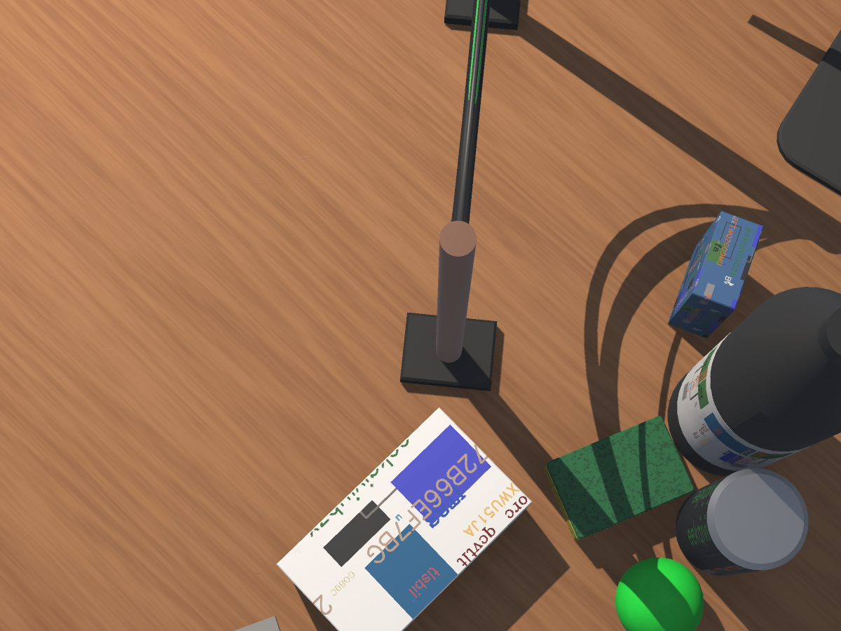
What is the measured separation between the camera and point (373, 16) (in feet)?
3.543

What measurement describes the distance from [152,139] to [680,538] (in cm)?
50.7

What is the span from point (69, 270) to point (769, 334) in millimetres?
545

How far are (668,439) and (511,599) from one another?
16.3 centimetres

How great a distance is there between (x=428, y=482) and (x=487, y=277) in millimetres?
181

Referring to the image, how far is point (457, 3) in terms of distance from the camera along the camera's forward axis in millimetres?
1066

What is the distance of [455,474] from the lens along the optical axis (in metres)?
0.937

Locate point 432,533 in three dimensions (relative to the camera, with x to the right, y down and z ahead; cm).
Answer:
(0.8, 15.1, 92.8)

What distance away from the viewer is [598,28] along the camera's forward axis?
3.533ft

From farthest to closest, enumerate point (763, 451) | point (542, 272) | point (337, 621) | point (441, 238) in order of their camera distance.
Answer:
point (542, 272) → point (337, 621) → point (763, 451) → point (441, 238)

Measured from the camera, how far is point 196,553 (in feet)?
3.240

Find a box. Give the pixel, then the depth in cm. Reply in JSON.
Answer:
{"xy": [715, 275], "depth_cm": 93.0}

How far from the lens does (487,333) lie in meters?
1.007

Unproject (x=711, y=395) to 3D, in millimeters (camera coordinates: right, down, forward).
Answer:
(185, 51, 855)

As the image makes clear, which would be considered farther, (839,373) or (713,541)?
(713,541)

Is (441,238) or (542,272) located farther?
(542,272)

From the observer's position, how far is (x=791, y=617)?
976 millimetres

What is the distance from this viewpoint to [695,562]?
965 mm
